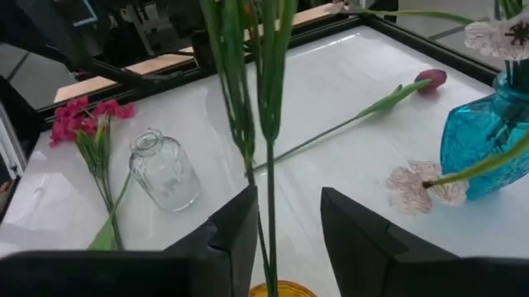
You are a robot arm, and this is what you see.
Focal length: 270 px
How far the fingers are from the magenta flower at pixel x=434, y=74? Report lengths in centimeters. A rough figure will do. approx 39 cm
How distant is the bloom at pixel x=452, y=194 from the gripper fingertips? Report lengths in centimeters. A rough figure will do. Looks like 8 cm.
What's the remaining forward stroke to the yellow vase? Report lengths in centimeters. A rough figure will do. About 4 cm, forward only.
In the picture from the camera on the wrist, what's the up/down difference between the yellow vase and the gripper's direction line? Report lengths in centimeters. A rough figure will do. Should be 9 cm down.
